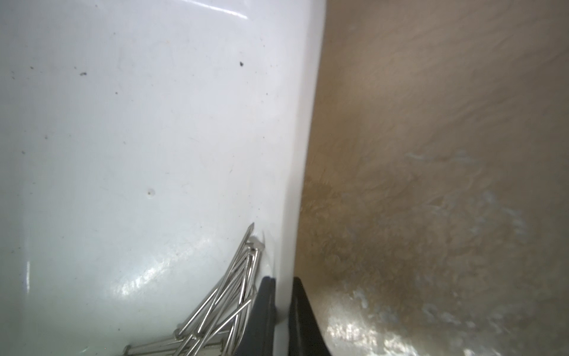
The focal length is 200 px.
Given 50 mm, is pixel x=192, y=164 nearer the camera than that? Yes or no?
no
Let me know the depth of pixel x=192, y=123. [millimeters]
130 mm, roughly.
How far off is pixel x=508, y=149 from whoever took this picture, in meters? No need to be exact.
Pixel x=508, y=149 sits about 0.08 m away.
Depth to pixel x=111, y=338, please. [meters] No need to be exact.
It's about 0.13 m away.
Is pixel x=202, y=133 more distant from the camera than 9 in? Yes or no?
no
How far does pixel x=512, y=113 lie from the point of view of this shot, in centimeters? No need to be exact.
8 cm from the camera.
